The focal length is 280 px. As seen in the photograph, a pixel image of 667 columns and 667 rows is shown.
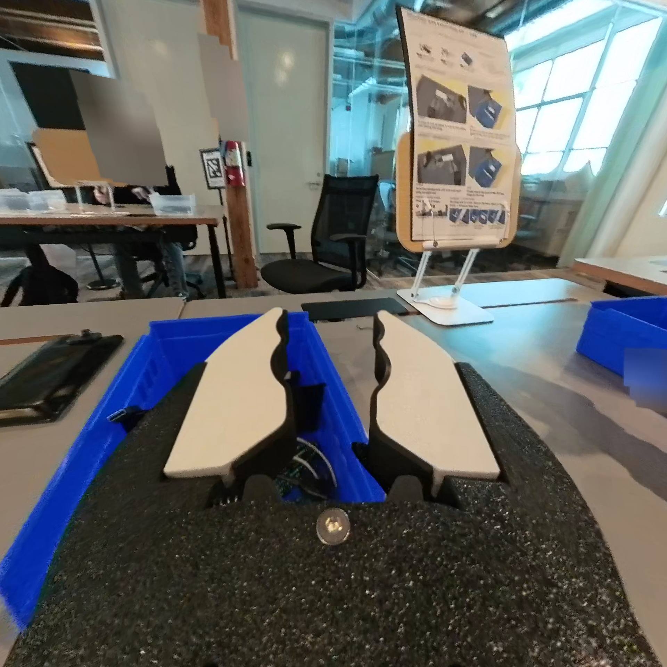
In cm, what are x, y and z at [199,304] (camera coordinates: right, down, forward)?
(-32.1, -7.0, 67.3)

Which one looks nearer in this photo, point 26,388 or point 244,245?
point 26,388

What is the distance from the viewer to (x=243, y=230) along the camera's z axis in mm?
2440

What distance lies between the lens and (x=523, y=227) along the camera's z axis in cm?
390.9

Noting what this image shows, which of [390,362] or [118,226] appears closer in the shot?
[390,362]

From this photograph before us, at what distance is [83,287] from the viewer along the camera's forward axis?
2.570 meters

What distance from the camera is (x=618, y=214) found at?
11.166 ft

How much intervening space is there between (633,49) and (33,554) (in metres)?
5.666

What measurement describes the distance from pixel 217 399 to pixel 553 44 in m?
6.236

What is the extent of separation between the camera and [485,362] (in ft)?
1.664

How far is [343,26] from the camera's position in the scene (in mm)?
3015

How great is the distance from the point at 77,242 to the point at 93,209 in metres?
0.246

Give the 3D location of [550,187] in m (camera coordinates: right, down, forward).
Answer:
(2.909, -1.954, 3.753)

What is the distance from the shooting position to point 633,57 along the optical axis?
3.139 meters

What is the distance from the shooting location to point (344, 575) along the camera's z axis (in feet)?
0.140

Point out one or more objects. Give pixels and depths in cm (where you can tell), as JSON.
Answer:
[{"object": "white stand", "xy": [447, 306], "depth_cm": 70.5}, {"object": "coiled cable", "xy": [312, 469]}, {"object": "black clipboard", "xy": [54, 375], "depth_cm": 38.6}, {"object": "blue bin", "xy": [144, 379], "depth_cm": 31.5}]

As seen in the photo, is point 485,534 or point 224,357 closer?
point 485,534

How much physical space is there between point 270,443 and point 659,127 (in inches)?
200.11
